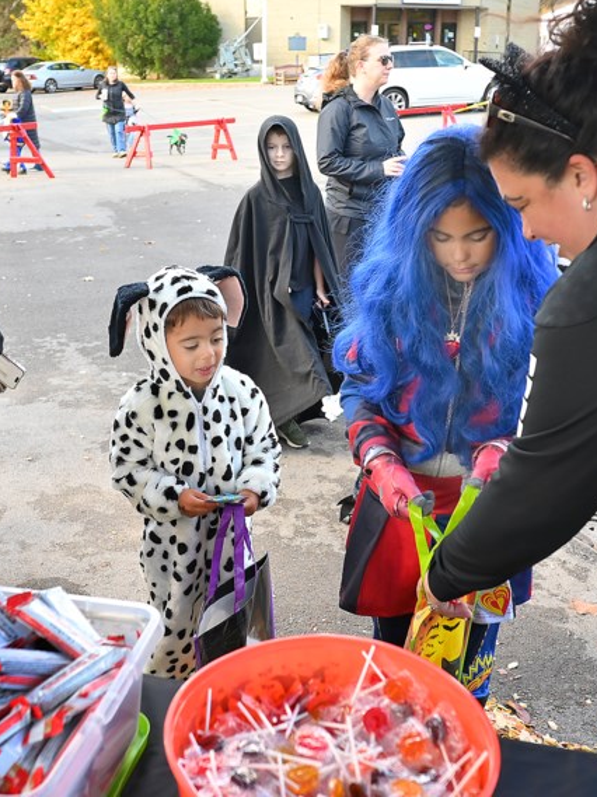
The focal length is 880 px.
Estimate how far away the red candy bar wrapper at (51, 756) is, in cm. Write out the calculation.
Edges: (77, 715), (34, 788)
Actual size ≈ 10.6 cm
Size in the image = √((77 - 34)² + (788 - 715)²) = 85 px
Distance from the camera = focal length × actual size / size in the image = 880 × 10.6 / 85 = 109.7 cm
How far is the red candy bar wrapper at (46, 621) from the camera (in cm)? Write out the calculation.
Edges: (11, 594), (84, 654)
Actual size ≈ 13.4 cm
Size in the image = √((84 - 11)² + (654 - 594)²) = 94 px
Distance from the camera = focal length × actual size / size in the image = 880 × 13.4 / 94 = 125.4 cm
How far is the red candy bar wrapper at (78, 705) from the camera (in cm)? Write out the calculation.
Edges: (27, 740), (118, 673)
Actual size ≈ 14.7 cm
Size in the image = √((118 - 27)² + (740 - 673)²) = 113 px
Distance from the camera = focal length × actual size / size in the image = 880 × 14.7 / 113 = 114.5 cm
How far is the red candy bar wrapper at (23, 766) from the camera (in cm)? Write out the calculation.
Edges: (26, 745), (19, 794)
Actual size ≈ 6.0 cm
Size in the image = √((26 - 19)² + (794 - 745)²) = 49 px
Distance from the camera = focal length × actual size / size in the image = 880 × 6.0 / 49 = 107.8 cm
